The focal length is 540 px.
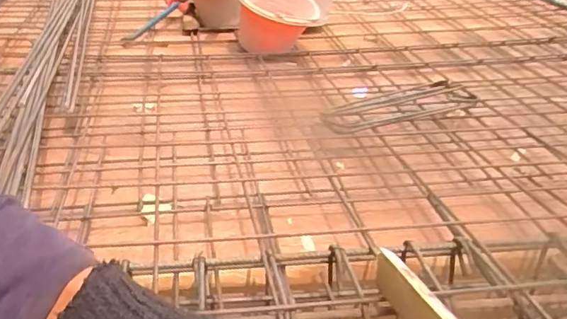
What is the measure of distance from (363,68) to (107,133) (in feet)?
2.75

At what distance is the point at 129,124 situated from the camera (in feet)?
3.88

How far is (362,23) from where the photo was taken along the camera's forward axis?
2.13 metres

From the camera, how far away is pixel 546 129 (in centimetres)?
129.5

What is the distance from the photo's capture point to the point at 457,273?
0.92 m

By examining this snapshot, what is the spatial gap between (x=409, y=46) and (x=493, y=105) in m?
0.47

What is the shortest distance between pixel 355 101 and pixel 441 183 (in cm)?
37.9

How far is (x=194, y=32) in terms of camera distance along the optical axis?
6.171 feet

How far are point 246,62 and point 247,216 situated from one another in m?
0.82

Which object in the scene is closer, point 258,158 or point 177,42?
point 258,158

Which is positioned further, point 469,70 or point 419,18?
point 419,18

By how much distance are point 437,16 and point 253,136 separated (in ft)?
4.61

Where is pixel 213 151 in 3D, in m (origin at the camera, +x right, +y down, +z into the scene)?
(-0.144, -0.017, 1.083)

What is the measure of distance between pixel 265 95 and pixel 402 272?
0.84 m

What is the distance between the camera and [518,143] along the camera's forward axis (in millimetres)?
1260

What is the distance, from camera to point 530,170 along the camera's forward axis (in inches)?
44.17

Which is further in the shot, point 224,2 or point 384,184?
point 224,2

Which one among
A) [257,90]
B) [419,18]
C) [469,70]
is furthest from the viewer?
[419,18]

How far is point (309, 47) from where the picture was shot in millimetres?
1873

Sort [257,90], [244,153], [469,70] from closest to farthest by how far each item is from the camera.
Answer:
1. [244,153]
2. [257,90]
3. [469,70]

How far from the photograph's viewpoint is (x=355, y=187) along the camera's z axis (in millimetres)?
1044

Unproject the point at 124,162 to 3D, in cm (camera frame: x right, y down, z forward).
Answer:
(-32.8, 0.6, 107.4)

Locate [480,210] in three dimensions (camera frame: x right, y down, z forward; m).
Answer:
(0.364, 0.095, 1.067)
